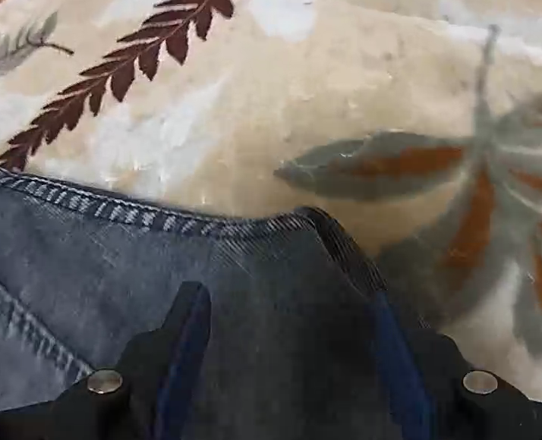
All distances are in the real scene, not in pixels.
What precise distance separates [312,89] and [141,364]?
0.158m

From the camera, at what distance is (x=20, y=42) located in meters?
0.304

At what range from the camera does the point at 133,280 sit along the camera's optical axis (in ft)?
0.561

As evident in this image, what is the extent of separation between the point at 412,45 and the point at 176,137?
0.122 m

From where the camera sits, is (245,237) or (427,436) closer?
(427,436)

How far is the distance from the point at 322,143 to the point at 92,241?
4.12 inches

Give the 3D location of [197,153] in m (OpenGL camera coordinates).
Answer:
(-0.034, 0.030, -0.211)

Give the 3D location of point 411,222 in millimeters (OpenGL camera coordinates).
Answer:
(53, -2, -170)

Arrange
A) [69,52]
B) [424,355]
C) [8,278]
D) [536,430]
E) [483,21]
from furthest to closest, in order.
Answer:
[69,52] → [483,21] → [8,278] → [424,355] → [536,430]

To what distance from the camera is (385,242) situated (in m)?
0.170

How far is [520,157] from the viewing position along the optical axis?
16.6cm

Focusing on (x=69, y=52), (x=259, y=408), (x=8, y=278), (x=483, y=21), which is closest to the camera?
(x=259, y=408)

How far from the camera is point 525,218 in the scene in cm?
15.6

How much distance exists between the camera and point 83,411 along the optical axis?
0.070 m

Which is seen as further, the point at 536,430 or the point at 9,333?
the point at 9,333

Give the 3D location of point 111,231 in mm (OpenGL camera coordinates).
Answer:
(-65, -5, -184)

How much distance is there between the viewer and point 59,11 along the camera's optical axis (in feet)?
0.993

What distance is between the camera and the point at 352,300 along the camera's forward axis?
5.66 inches

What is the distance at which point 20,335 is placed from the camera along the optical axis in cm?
15.7

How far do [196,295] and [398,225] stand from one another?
0.090 meters

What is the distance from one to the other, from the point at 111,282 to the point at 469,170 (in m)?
0.146

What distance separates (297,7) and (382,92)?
0.263 ft

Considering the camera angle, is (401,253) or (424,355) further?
(401,253)
